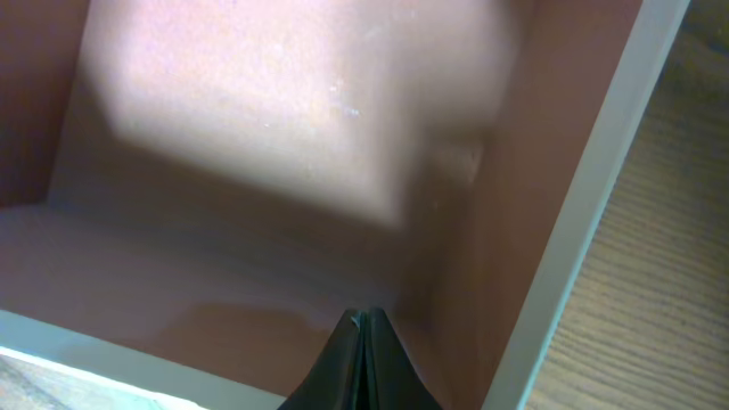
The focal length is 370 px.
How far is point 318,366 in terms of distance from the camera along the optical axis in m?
0.069

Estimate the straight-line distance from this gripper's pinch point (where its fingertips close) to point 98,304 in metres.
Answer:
0.081

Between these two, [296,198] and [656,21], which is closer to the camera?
[656,21]

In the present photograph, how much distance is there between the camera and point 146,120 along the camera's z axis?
16.7 centimetres

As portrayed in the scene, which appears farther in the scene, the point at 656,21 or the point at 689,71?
the point at 689,71

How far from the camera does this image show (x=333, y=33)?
163 mm

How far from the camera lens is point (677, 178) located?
16.8 cm

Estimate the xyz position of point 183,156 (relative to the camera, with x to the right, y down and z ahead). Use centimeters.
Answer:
(-8.1, -2.1, 16.9)

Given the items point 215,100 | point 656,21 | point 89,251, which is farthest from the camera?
point 215,100

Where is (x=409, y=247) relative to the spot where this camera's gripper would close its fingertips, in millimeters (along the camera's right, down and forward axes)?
(23, -14, 77)

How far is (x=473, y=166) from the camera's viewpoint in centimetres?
16.7

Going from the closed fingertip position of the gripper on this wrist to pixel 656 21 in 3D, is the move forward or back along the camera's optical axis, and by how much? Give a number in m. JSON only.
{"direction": "back", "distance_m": 0.020}

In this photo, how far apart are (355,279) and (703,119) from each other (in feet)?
0.568

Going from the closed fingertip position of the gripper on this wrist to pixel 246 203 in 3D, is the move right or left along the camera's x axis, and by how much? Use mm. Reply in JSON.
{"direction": "left", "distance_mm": 53}

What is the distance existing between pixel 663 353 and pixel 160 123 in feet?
0.859

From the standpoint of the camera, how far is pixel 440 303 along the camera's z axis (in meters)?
0.159

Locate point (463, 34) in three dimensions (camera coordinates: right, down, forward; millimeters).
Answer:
(45, -74, 161)

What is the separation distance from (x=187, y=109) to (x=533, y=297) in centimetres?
15.8

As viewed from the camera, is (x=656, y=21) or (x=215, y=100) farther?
(x=215, y=100)

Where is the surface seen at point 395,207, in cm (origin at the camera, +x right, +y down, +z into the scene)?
(1.6, 0.2, 17.0)

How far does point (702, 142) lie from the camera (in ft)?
0.545

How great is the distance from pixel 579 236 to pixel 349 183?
10.6cm

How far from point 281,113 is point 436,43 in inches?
2.96

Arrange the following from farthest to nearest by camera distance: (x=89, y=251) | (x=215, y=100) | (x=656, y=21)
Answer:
(x=215, y=100)
(x=89, y=251)
(x=656, y=21)

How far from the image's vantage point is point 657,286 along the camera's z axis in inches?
6.83

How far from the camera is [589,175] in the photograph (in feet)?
0.259
